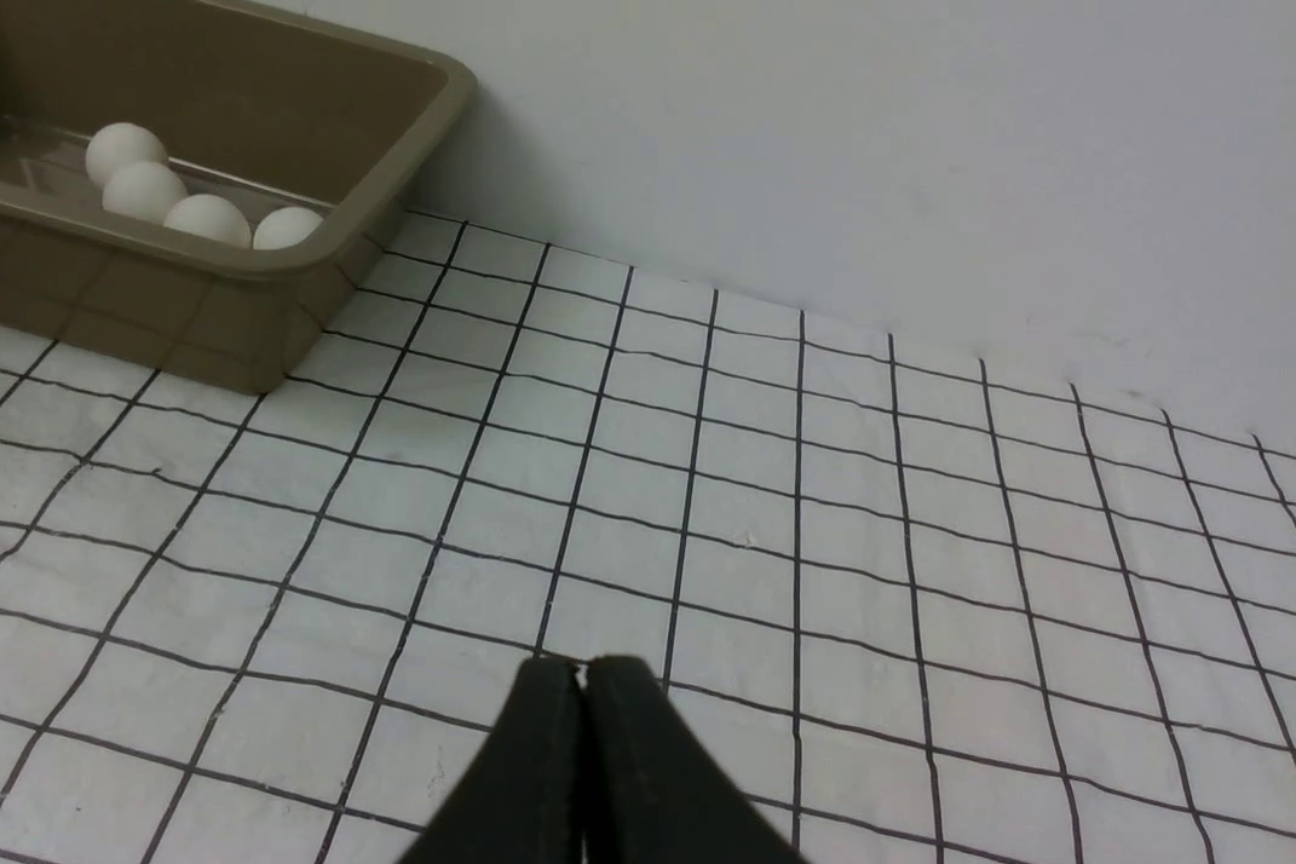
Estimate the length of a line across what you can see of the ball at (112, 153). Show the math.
Real span ≈ 3.7 cm
Endpoints: (86, 164), (155, 136)
Apparent span = √((155 - 86)² + (164 - 136)²) = 74 px
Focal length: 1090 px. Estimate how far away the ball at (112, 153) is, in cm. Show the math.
Distance from the camera = focal length · real span / apparent span = 1090 · 3.7 / 74 = 54.5 cm
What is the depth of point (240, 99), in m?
0.580
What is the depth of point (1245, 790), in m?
0.402
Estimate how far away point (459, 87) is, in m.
0.535
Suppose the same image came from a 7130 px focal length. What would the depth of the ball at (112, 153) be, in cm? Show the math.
Distance from the camera = focal length · real span / apparent span = 7130 · 3.7 / 74 = 356.5 cm
